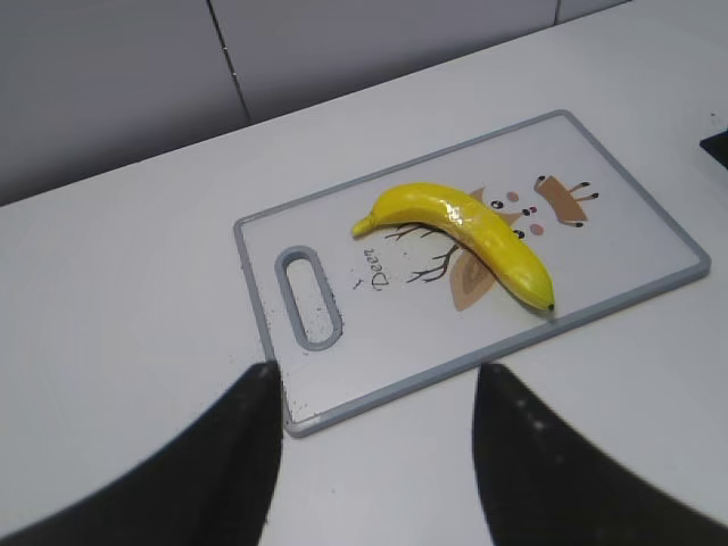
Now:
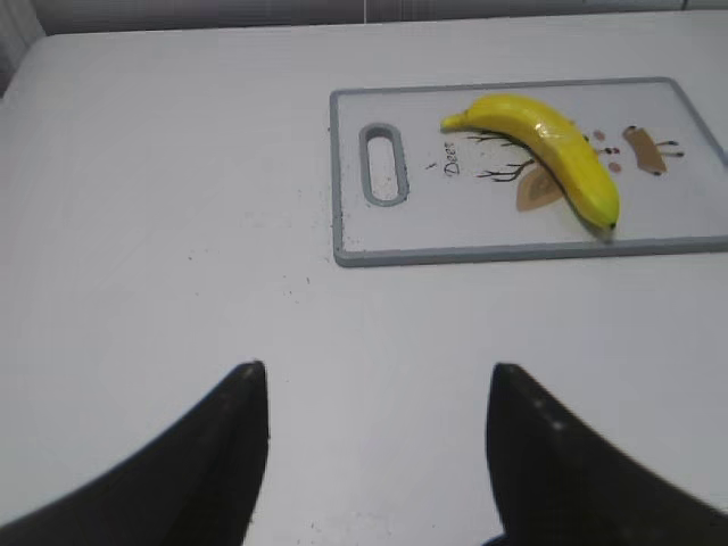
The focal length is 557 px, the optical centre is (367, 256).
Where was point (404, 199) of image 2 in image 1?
[340, 334]
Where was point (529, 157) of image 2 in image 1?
[452, 243]
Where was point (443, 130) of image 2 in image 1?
[357, 236]
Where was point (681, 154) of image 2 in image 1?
[596, 194]
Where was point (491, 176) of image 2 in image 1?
[421, 277]
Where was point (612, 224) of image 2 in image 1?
[551, 306]
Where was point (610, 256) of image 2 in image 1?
[558, 334]
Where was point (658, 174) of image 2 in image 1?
[580, 225]
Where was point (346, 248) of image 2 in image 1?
[295, 418]
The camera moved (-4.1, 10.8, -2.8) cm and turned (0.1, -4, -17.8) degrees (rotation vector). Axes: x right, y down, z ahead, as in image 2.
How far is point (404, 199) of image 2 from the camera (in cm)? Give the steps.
Same point in image 1: (340, 334)
Lens distortion: small
With the camera's turn undone = (340, 334) rotated by (-0.1, 4, 17.8) degrees = (356, 329)
Shift in y = 329 - 199 = 130 px
Pixels from centre = 329 - 256 = 73 px
Depth = (focal length * move down - pixels from centre * move ahead) / shift = (557 * 10.8 - 73 * (-2.8)) / 130 = (6015.6 - (-204.4)) / 130 = 6220 / 130 = 47.8 cm
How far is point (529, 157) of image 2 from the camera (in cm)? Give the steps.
Same point in image 1: (452, 243)
Lens distortion: small
With the camera's turn undone = (452, 243) rotated by (-0.1, 4, 17.8) degrees = (491, 277)
Shift in y = 277 - 157 = 120 px
Pixels from centre = 277 - 256 = 21 px
Depth = (focal length * move down - pixels from centre * move ahead) / shift = (557 * 10.8 - 21 * (-2.8)) / 120 = (6015.6 - (-58.8)) / 120 = 6074.4 / 120 = 50.6 cm
